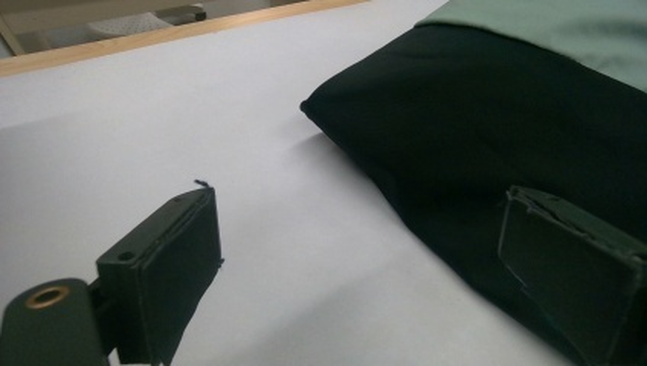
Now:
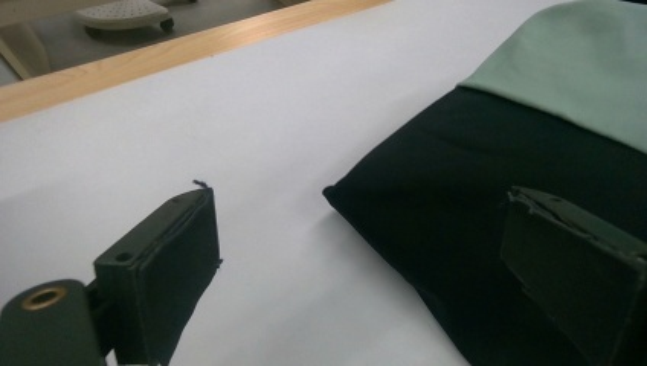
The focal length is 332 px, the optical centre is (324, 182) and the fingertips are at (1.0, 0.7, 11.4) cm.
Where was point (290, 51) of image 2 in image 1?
[283, 30]
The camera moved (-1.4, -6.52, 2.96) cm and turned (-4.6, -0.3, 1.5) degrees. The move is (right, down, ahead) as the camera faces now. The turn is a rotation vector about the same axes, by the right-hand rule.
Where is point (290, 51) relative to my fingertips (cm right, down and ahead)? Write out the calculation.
Same point in image 1: (283, 30)
Lens distortion: small
With the camera's turn undone = (283, 30) rotated by (4.6, 0.3, -1.5) degrees = (279, -2)
Disparity in y = -2 - 51 = -53 px
Pixels from centre = -2 - 182 = -184 px
Depth = (focal length * move down - pixels from centre * move ahead) / disparity = (332 * (-6.52) - (-184) * 2.96) / (-53) = (-2164.64 - (-544.64)) / (-53) = -1620 / (-53) = 30.6 cm
Right of the camera = (x - centre x) * depth / focal length = (290 - 324) * 30.6 / 332 = -3.1 cm
Down from the camera = (y - centre y) * depth / focal length = (51 - 182) * 30.6 / 332 = -12.1 cm
Offset = (right, down, depth) - fingertips = (-3.1, -12.1, 30.6) - (1.0, 0.7, 11.4) = (-4.1, -12.8, 19.2) cm
Between the fingers? no
